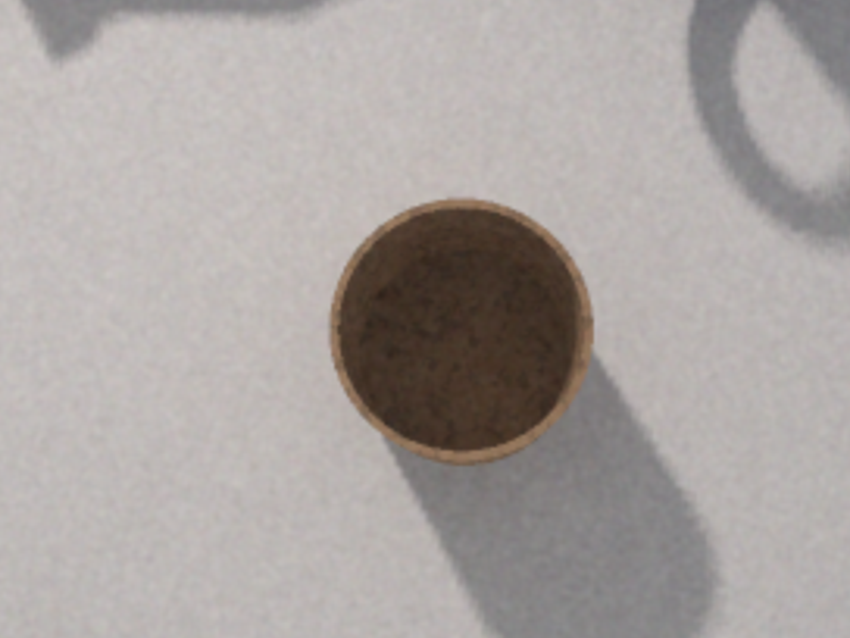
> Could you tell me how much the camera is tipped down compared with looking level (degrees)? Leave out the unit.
82
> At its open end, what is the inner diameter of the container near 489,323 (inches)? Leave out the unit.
2.0
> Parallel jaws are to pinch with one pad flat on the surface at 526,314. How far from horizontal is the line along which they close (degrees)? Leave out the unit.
90
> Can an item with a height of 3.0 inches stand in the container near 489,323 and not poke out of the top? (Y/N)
N
